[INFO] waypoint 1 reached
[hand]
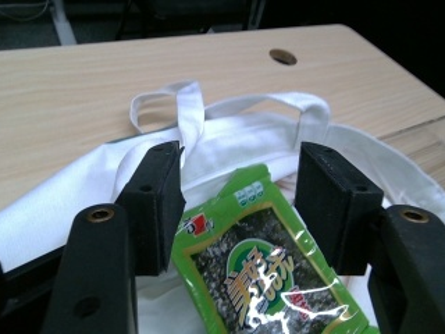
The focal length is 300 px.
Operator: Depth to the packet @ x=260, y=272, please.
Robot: 20.0 cm
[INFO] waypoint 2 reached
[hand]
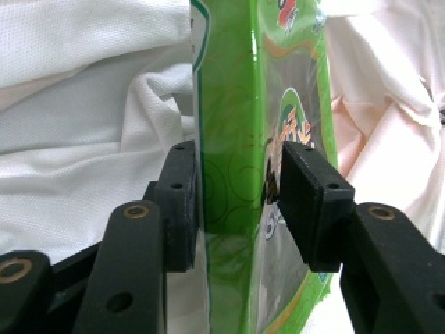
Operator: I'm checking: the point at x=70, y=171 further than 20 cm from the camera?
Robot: no
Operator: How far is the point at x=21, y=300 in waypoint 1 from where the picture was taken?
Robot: 6.3 cm
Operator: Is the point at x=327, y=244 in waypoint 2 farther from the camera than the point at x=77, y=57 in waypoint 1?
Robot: no
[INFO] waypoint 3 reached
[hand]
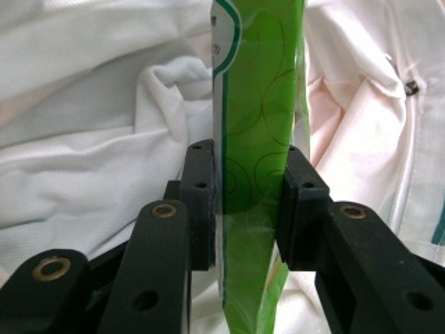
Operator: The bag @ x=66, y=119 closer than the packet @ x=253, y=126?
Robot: no
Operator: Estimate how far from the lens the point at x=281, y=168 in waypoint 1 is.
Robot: 25.4 cm
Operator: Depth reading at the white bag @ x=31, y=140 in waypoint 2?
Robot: 12.5 cm
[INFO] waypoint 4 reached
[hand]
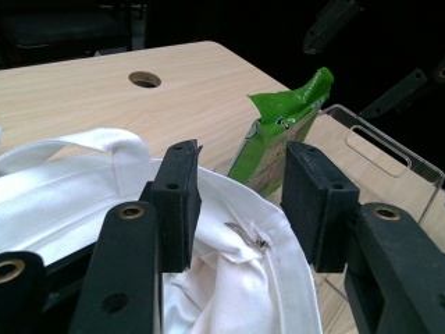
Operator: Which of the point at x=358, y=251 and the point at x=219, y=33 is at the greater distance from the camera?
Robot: the point at x=219, y=33
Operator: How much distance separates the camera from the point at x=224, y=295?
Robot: 20.2 cm
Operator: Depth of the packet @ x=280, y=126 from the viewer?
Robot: 21.4 cm
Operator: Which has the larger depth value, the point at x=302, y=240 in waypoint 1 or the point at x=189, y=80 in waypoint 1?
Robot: the point at x=189, y=80 in waypoint 1
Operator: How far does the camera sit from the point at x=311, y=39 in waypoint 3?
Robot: 22.2 cm
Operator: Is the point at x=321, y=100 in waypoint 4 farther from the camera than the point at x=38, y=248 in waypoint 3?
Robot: yes
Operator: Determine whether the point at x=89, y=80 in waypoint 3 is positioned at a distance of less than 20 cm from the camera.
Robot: yes
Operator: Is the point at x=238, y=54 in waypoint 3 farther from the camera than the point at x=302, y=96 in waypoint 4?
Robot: no
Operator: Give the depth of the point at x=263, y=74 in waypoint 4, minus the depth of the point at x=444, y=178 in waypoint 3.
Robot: 42.5 cm
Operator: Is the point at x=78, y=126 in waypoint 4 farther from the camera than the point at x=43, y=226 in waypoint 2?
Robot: yes
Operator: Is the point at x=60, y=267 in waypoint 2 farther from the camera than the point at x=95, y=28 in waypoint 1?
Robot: no
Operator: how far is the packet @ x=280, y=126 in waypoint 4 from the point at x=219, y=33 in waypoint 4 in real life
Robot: 132.1 cm
